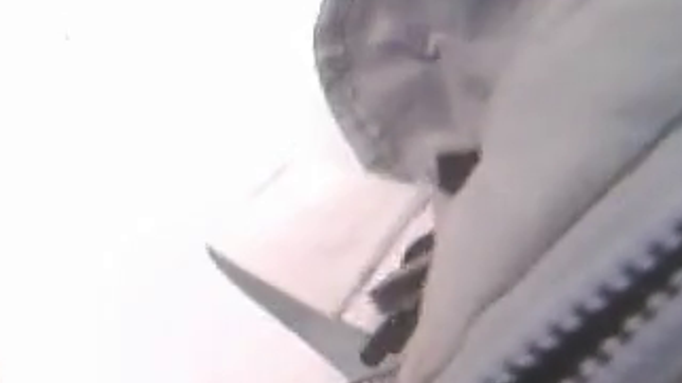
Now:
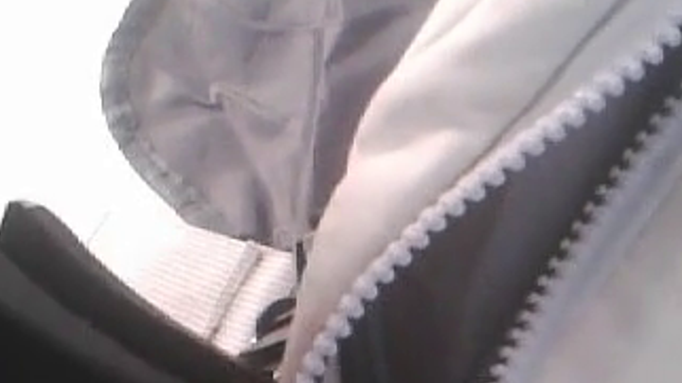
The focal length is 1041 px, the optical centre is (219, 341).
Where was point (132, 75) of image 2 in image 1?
[352, 13]
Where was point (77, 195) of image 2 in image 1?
[278, 132]
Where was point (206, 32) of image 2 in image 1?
out of view
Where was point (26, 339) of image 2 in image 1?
moved
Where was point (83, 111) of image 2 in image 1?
[302, 45]
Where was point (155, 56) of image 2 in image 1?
out of view
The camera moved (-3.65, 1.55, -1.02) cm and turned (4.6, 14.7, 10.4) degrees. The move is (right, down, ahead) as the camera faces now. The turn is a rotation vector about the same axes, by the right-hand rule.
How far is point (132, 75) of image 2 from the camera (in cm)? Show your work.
Same point in image 1: (352, 13)
Lens distortion: small
Corrected for the turn = (352, 13) rotated by (-4.6, -14.7, -10.4) degrees = (32, 107)
Disparity in x = 32 − 132 = -100 px
Pixels from centre = 32 − 219 = -187 px
Depth = (focal length × move right − pixels from centre × move ahead) / disparity = (1041 × (-3.65) − (-187) × (-1.02)) / (-100) = (-3799.65 − 190.74) / (-100) = -3990.39 / (-100) = 39.9 cm
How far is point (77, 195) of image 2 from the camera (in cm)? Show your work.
Same point in image 1: (278, 132)
Lens distortion: small
Corrected for the turn = (278, 132) rotated by (-4.6, -14.7, -10.4) degrees = (-22, 231)
Disparity in x = -22 − 77 = -99 px
Pixels from centre = -22 − 219 = -241 px
Depth = (focal length × move right − pixels from centre × move ahead) / disparity = (1041 × (-3.65) − (-241) × (-1.02)) / (-99) = (-3799.65 − 245.82) / (-99) = -4045.47 / (-99) = 40.9 cm
